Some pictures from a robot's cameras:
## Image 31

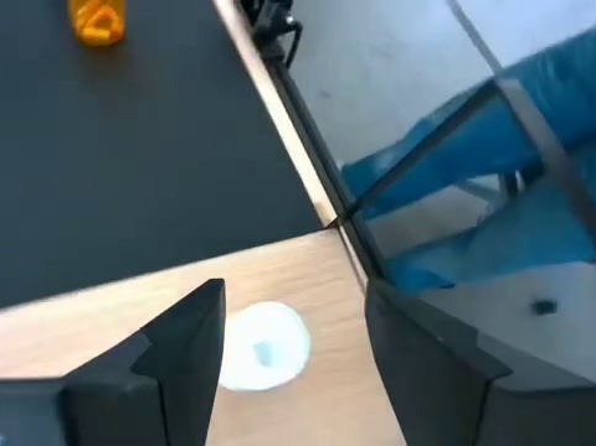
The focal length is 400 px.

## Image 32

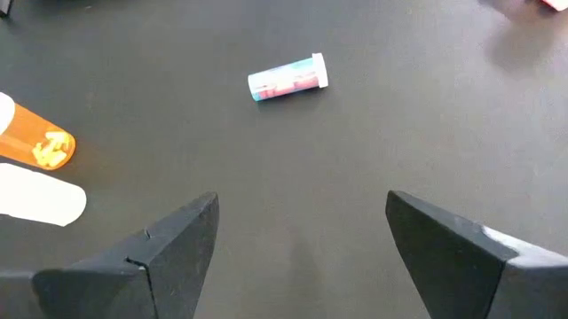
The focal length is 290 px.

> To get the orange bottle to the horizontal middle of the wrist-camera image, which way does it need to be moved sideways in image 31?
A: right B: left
A
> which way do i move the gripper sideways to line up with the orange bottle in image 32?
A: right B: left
B
